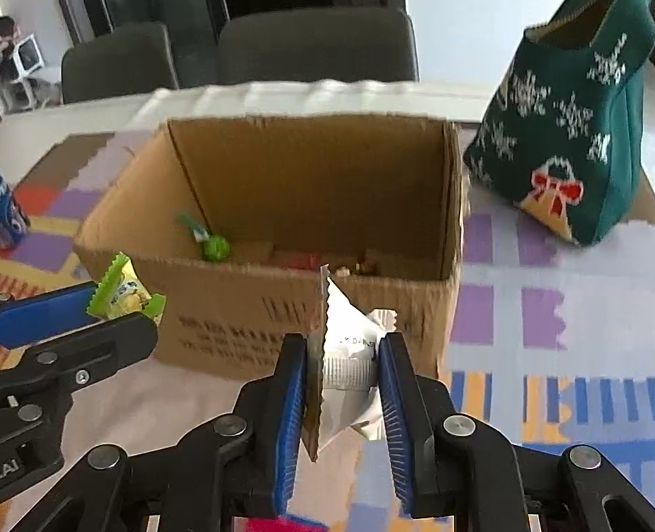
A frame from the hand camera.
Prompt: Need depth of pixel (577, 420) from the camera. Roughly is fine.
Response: It's about 26 centimetres away.

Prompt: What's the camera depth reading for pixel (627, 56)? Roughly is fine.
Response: It's about 25 centimetres away.

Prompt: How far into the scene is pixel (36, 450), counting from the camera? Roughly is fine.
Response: Looks like 7 centimetres.

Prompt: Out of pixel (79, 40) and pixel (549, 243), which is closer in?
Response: Pixel (549, 243) is closest.

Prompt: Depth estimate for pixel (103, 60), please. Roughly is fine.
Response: Roughly 83 centimetres from the viewpoint.

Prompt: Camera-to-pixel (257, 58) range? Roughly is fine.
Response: It's about 69 centimetres away.

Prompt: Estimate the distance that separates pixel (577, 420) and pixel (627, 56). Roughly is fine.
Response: Estimated: 29 centimetres.

